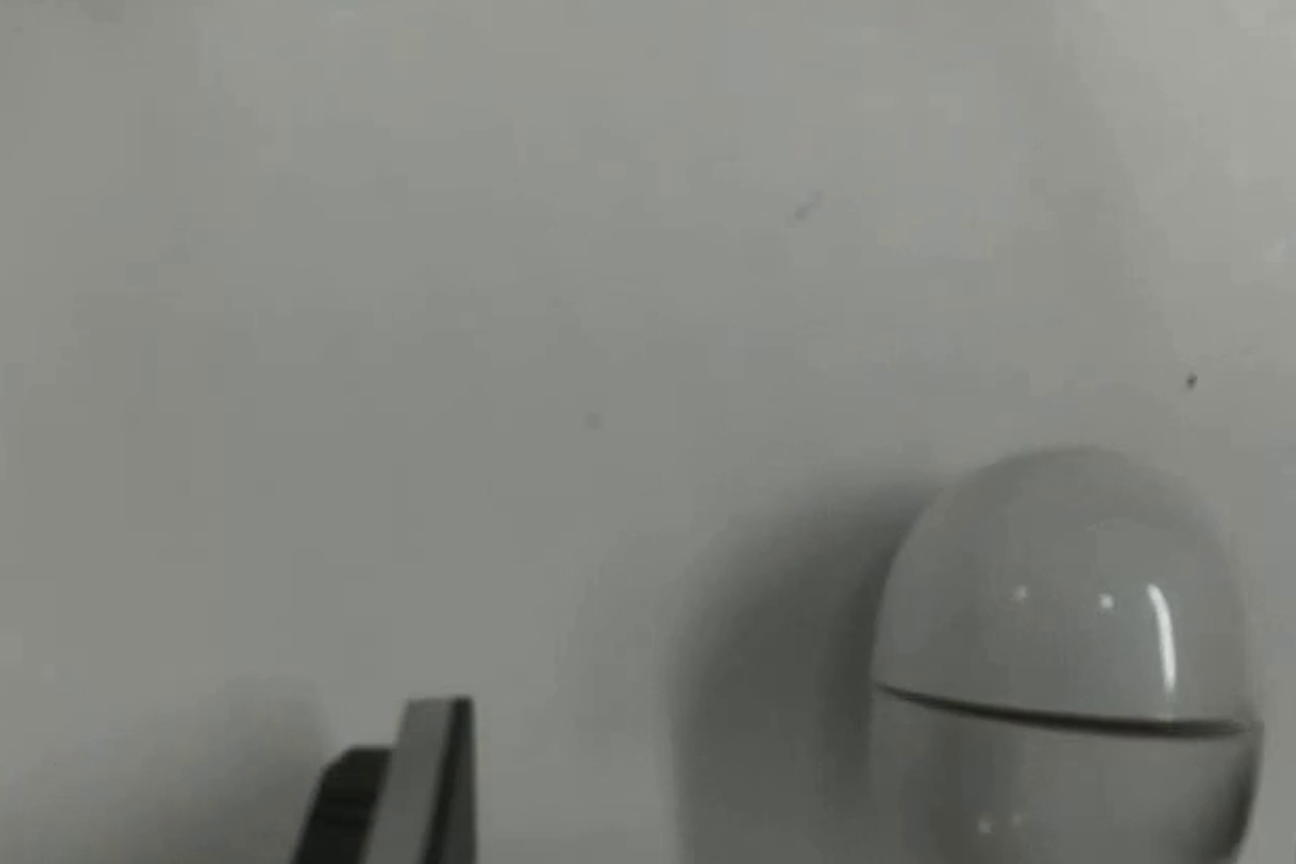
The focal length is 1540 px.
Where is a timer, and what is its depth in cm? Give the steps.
Position in the image: (1066, 835)
Edges: (866, 752), (1253, 697)
Apparent size = √((1253 − 866)² + (752 − 697)²) = 391 px
True size ≈ 4.0 cm
Depth = focal length × true size ÷ apparent size = 1540 × 4.0 ÷ 391 = 15.8 cm
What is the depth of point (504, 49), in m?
0.175
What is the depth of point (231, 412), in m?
0.175
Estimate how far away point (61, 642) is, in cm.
17.6
